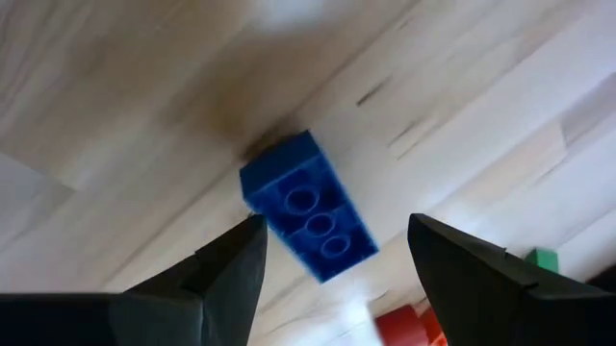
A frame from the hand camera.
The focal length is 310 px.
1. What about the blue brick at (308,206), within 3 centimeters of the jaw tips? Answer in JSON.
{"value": true}
